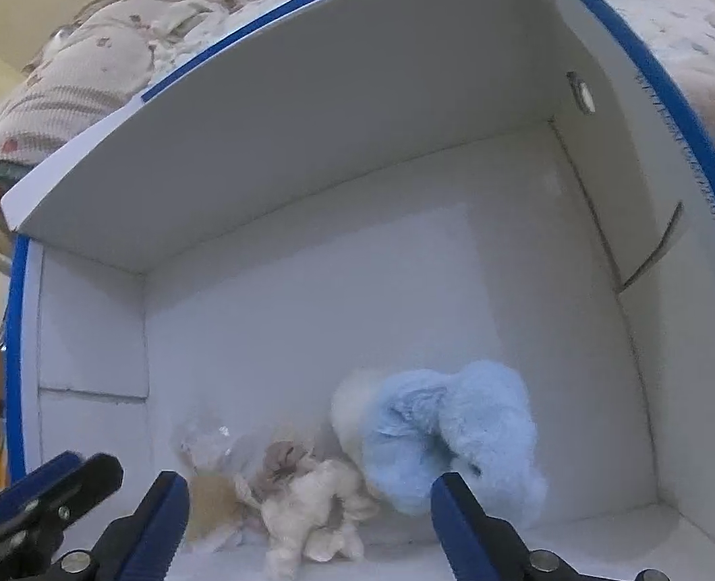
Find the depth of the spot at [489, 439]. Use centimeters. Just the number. 12.2
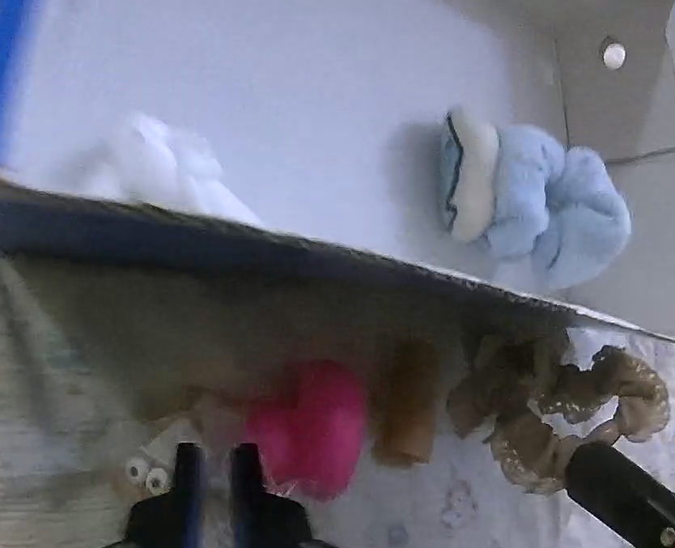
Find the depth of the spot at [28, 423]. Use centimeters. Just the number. 12.2
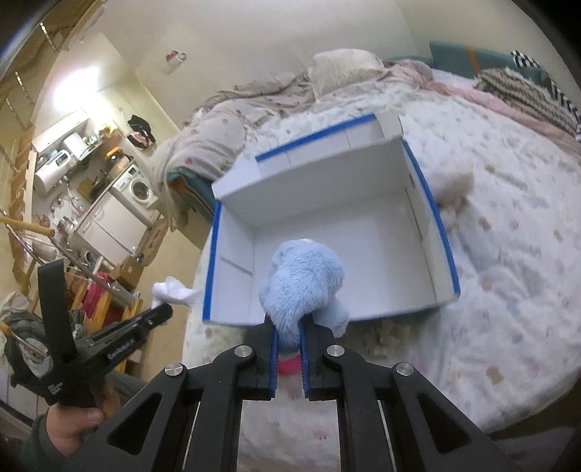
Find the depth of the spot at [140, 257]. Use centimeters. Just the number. 215.8
